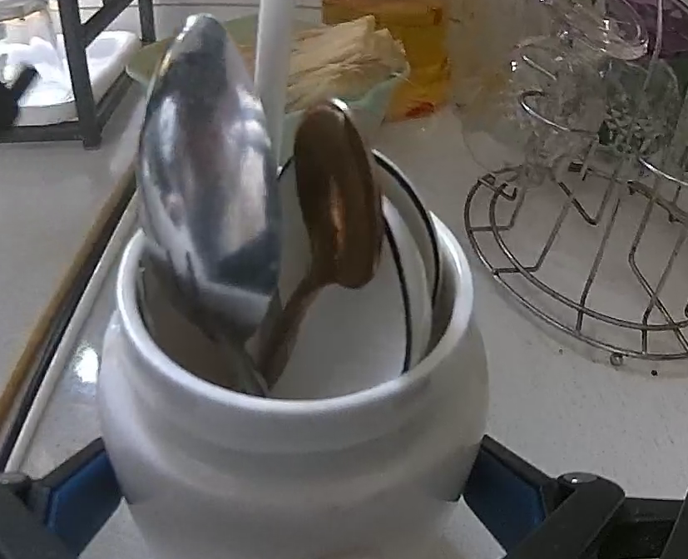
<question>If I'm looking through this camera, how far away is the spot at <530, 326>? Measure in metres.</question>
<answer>Approx. 0.286 metres.</answer>
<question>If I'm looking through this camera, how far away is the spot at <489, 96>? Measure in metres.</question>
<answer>Approx. 0.427 metres.</answer>
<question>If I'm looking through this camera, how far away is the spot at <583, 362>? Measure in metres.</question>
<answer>Approx. 0.272 metres.</answer>
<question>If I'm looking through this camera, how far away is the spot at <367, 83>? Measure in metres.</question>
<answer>Approx. 0.314 metres.</answer>
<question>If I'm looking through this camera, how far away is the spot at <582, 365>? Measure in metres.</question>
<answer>Approx. 0.270 metres.</answer>
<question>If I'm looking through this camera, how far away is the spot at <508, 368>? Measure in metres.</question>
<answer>Approx. 0.266 metres.</answer>
